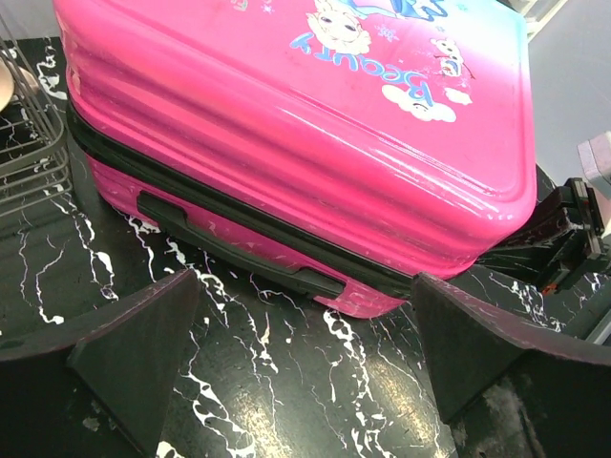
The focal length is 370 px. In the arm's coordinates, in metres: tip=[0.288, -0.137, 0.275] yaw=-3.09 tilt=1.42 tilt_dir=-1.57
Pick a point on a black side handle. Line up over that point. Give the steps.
Black side handle: at (239, 253)
Going straight down, the gripper lands at: (221, 385)
Gap right in the picture ≈ -0.004 m
Gap up in the picture ≈ 0.113 m
Picture right, in the arm's axes = (cos(yaw), sin(yaw)) = (cos(-3.09), sin(-3.09)) = (-0.999, -0.052)
Picture up, in the arm's axes = (-sin(yaw), cos(yaw)) = (0.052, -0.999)
Move = gap right × picture right + gap up × picture up = -0.004 × (-0.999, -0.052) + 0.113 × (0.052, -0.999) = (0.010, -0.113) m
Goal = tip + move = (0.288, -0.137) + (0.010, -0.113) = (0.298, -0.250) m
Length of the move = √(0.010² + (-0.113)²) = 0.113 m
Lined up before moving (within 0.02 m)? 0.113 ≥ 0.02, so no
